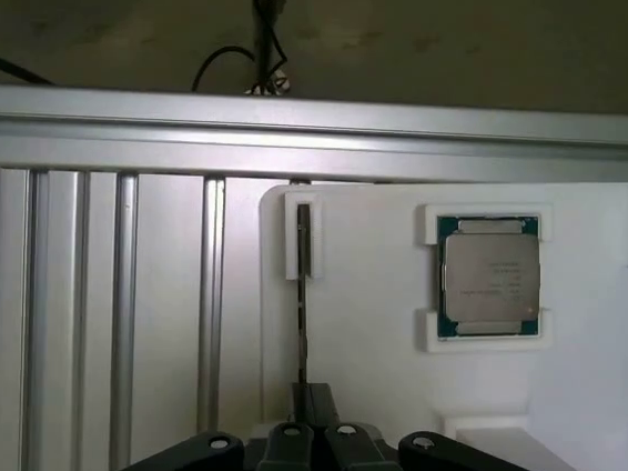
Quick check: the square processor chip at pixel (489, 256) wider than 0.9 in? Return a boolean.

true

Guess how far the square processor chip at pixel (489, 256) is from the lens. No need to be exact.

around 19 cm

